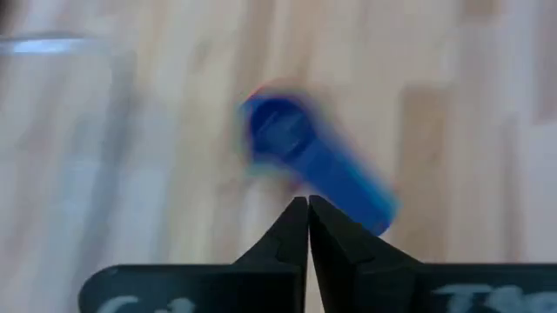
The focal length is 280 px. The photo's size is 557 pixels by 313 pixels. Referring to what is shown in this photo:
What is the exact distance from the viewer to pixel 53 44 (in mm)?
345

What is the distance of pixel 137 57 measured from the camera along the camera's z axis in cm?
32.2

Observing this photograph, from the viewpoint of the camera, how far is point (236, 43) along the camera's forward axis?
1.001 feet

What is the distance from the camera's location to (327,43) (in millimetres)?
288

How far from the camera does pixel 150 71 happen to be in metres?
0.316

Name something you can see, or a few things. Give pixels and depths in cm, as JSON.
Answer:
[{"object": "blue top cup", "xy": [278, 130], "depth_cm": 27.2}]

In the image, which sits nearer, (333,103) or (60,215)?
(333,103)

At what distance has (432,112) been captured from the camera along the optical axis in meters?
0.258

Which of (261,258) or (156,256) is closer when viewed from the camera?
(261,258)

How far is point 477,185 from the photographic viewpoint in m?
0.241

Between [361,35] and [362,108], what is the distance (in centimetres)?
7.8

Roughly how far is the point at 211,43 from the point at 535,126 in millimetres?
322

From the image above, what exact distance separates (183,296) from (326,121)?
0.818 feet

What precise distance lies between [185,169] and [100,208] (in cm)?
10.1

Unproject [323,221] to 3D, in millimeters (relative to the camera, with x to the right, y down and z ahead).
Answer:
(12, 18, 82)

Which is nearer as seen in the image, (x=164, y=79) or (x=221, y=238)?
(x=221, y=238)

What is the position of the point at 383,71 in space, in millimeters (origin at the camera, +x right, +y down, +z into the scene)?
(99, -86, 273)

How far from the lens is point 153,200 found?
11.24 inches
